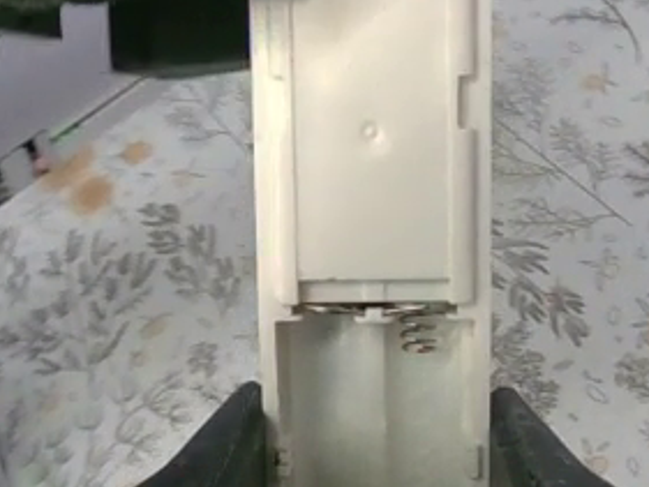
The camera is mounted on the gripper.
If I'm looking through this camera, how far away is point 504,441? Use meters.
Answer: 0.115 m
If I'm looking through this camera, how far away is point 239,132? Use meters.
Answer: 0.598 m
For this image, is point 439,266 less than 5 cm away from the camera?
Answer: nope
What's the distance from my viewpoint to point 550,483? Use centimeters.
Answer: 9.9 cm
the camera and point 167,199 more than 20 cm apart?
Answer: yep
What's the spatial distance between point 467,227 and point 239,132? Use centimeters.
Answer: 48.7 cm
